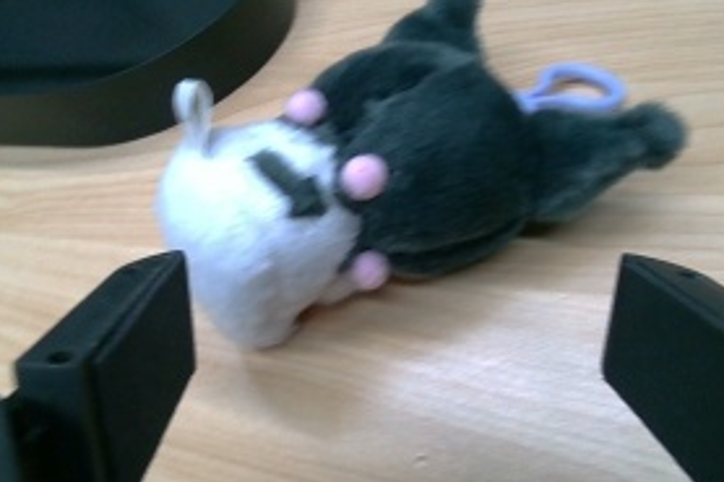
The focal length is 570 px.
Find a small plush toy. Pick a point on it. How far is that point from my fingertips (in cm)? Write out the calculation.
Where the fingertips would meet: pixel (395, 298), depth ≈ 11.2 cm
Small plush toy: pixel (345, 194), depth ≈ 13.6 cm
Ahead = object depth − fingertip depth = 13.6 − 11.2 = 2.4 cm
Right of the fingertips ≈ -1.0 cm
Down from the fingertips ≈ -2.4 cm
Straight-line distance = √(ahead² + right² + down²) = √(2.4² + (-1.0)² + (-2.4)²) = 3.5 cm
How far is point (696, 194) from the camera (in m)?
0.159
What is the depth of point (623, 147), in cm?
13.8
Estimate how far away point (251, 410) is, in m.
0.153
